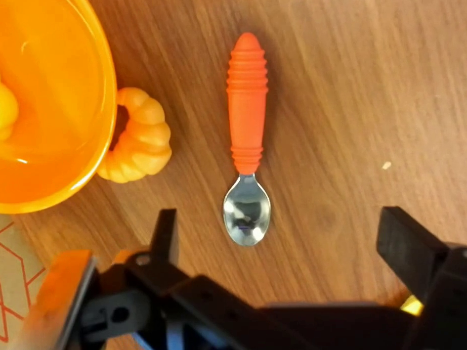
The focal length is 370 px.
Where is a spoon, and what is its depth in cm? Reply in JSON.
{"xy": [247, 139], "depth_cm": 22.6}
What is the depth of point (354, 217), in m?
0.258
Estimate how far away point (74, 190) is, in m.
0.206
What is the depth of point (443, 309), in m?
0.082
